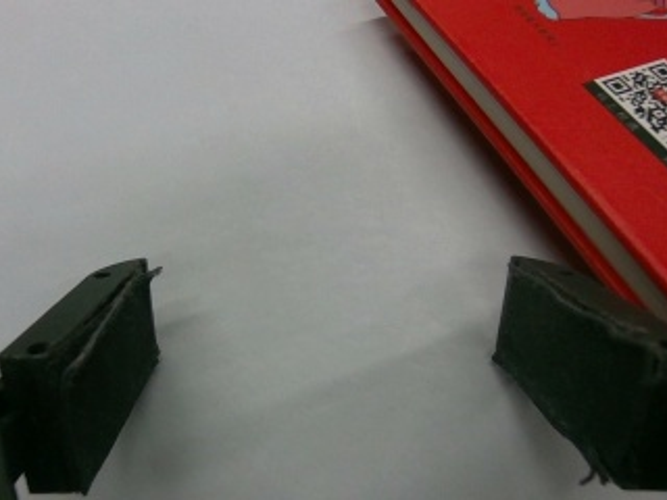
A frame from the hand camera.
> Give me the depth of pixel (x=643, y=415).
From the viewpoint of this photo, pixel (x=643, y=415) is 6.2 centimetres away.
> I want to know how far pixel (x=461, y=38) is from the camera.
The camera sees pixel (x=461, y=38) at a depth of 11.7 centimetres.
> Can you tell how far pixel (x=144, y=255) is from the camera?
The distance between the lens and pixel (x=144, y=255) is 11.4 centimetres.
> depth check: pixel (x=203, y=130) beyond pixel (x=507, y=448)? (Y/N)
Y
> Guess how far pixel (x=657, y=61) is from the lens.
Pixel (x=657, y=61) is at a depth of 11.4 centimetres.
> Any idea how far pixel (x=144, y=255) is from pixel (x=134, y=138)?
In the real scene, pixel (x=144, y=255) and pixel (x=134, y=138) are separated by 4.0 centimetres, point to point.
